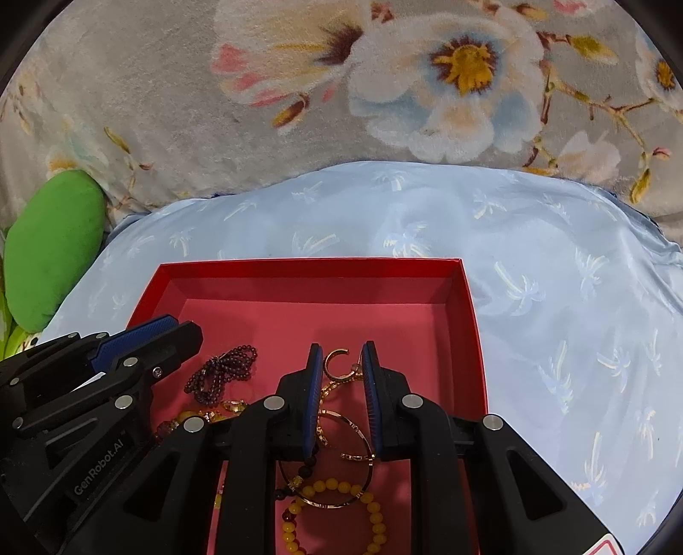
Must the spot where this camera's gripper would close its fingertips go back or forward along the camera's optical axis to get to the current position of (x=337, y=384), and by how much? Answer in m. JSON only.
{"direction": "forward", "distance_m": 0.031}

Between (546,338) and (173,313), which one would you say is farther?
(173,313)

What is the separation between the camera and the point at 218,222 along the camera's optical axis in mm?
278

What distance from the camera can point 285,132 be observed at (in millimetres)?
270

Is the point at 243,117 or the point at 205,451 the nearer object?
the point at 205,451

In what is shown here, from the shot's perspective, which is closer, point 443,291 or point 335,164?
point 443,291

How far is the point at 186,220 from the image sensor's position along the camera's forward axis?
29.9cm

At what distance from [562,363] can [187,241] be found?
0.384 meters

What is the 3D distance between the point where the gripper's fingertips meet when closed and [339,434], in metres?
0.053

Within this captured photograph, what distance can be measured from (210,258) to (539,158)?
1.347 ft

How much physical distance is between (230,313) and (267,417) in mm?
157

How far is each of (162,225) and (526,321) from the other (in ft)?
1.405

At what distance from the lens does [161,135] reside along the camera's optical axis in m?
0.254

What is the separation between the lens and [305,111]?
0.801ft

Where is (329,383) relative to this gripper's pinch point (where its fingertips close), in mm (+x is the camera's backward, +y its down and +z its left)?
(-32, 25, 10)

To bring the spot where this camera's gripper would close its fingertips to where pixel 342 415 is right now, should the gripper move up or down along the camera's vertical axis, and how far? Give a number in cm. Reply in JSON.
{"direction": "down", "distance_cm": 4.2}

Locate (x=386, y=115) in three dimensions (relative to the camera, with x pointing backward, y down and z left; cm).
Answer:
(-24.1, -18.6, -4.7)

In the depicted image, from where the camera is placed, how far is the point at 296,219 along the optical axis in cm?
24.0

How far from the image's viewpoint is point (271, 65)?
18.9cm

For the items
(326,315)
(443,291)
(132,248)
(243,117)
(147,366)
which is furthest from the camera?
(132,248)

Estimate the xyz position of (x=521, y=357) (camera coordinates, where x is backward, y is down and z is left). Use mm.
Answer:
(-147, 48, -122)

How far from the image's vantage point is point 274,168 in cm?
32.0

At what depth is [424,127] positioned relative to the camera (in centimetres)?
24.6

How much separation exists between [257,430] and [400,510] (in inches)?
4.32

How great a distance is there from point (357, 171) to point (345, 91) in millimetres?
94

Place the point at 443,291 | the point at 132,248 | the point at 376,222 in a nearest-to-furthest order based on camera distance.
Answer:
the point at 443,291 < the point at 376,222 < the point at 132,248

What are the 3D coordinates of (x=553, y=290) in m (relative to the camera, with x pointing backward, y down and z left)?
(-0.166, 0.003, -0.171)
